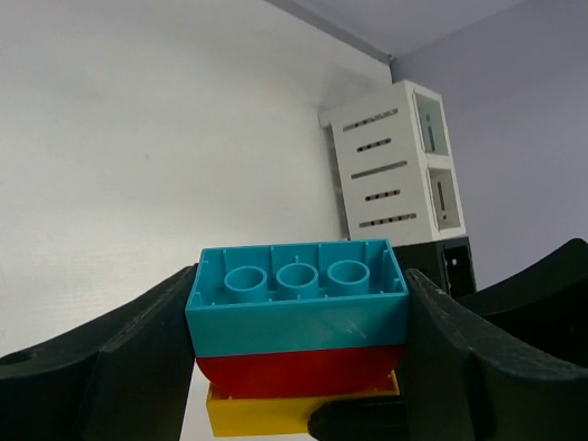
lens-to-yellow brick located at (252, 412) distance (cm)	13.8
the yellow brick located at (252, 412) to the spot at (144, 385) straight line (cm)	5.2
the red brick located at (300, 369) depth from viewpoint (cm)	13.0
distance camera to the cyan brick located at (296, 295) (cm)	12.3
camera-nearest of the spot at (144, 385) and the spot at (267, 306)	spot at (144, 385)
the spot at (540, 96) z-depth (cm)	64.9
